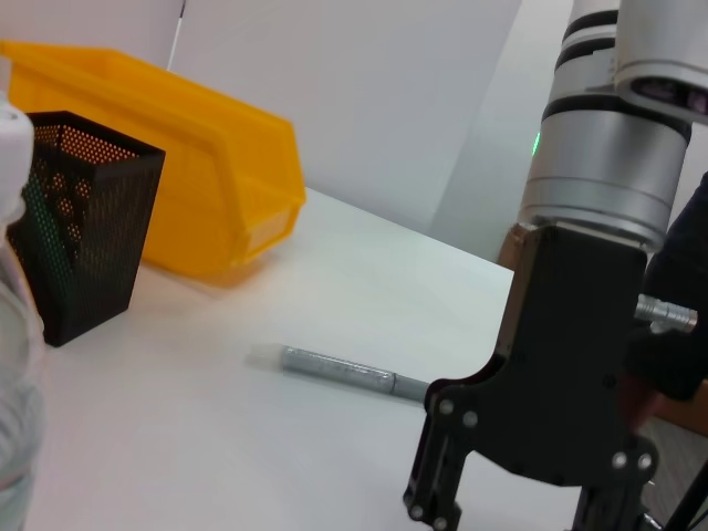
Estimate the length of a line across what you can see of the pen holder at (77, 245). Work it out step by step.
Real span ~ 13.4 cm
Edges: (49, 344), (99, 125)
Apparent span = sqrt((99 - 49)**2 + (344 - 125)**2) = 225 px
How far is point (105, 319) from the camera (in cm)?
41.3
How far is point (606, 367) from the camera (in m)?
0.25
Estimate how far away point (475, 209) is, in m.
2.59
